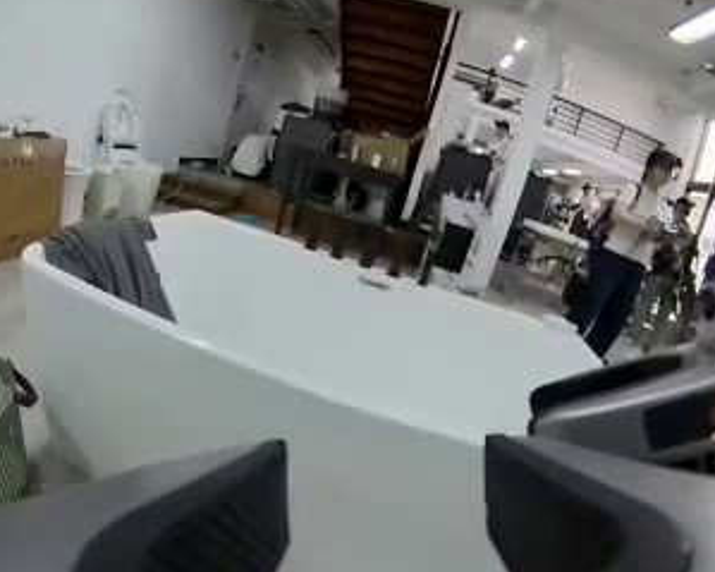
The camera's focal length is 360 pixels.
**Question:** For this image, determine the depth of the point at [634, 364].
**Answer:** 0.183 m

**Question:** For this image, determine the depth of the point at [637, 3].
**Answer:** 1.920 m

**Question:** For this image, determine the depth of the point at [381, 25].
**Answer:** 3.536 m

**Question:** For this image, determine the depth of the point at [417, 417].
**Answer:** 0.528 m

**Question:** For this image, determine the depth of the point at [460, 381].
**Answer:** 1.079 m

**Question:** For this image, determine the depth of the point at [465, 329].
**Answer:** 1.098 m

